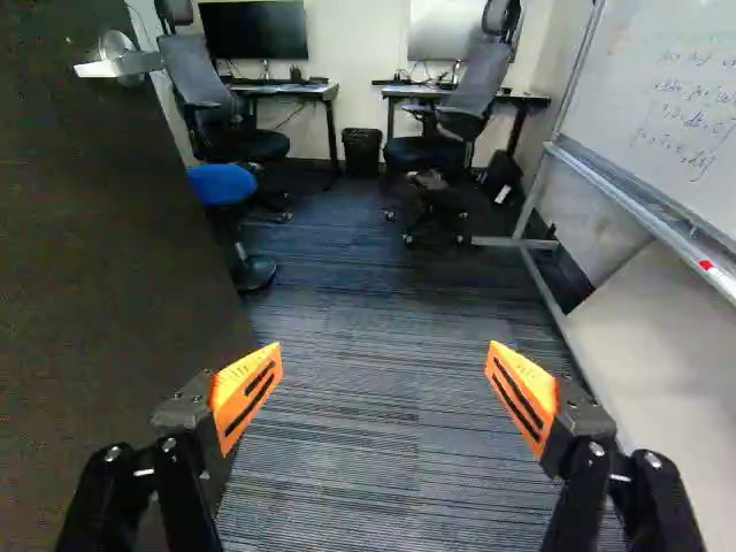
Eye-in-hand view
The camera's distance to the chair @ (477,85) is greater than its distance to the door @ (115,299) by one hundred five centimetres.
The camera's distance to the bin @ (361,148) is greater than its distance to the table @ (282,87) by fifty-one centimetres.
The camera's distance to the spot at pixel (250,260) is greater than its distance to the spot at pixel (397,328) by twenty-three centimetres.
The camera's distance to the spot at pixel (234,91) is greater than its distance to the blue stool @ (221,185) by ninety-one centimetres.
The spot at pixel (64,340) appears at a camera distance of thirty-eight centimetres.
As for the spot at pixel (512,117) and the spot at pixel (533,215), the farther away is the spot at pixel (512,117).
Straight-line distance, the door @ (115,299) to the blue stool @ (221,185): eighty centimetres.
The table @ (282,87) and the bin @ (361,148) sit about eighty centimetres from each other.
